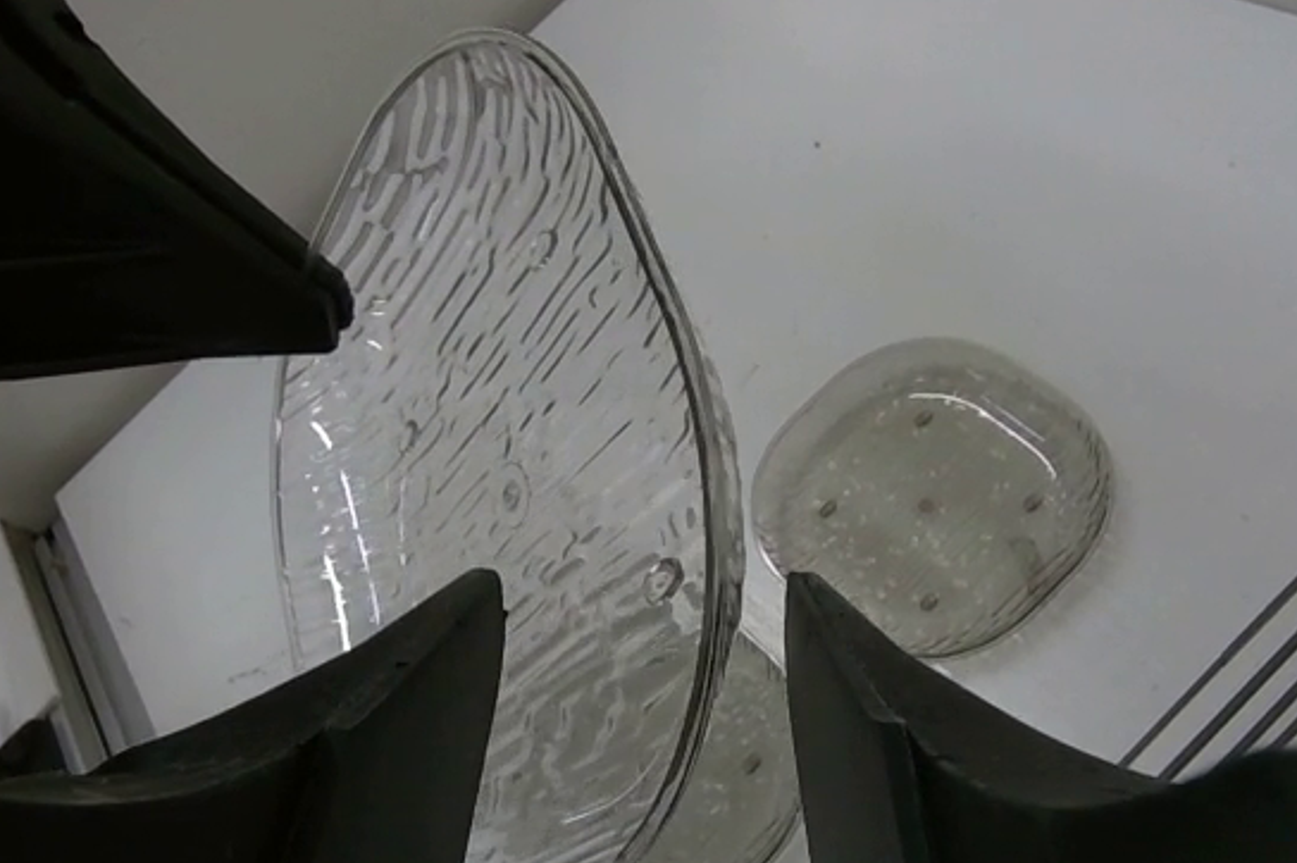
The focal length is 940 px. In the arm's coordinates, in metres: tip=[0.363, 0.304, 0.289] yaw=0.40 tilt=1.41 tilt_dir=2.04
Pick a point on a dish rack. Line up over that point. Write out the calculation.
Dish rack: pixel (1293, 680)
Going straight down, the gripper lands at: (913, 845)
Offset right in the image ≈ 0.143 m
Offset up in the image ≈ 0.049 m
Image right, in the arm's axes = (cos(yaw), sin(yaw)) = (cos(0.40), sin(0.40)) = (0.921, 0.389)
Image up, in the arm's axes = (-sin(yaw), cos(yaw)) = (-0.389, 0.921)
Move = offset right × image right + offset up × image up = 0.143 × (0.921, 0.389) + 0.049 × (-0.389, 0.921) = (0.113, 0.101) m
Goal = tip + move = (0.363, 0.304) + (0.113, 0.101) = (0.476, 0.405) m
Length of the move = √(0.113² + 0.101²) = 0.152 m
Lined up before the move (within 0.02 m)? 0.152 ≥ 0.02, so no
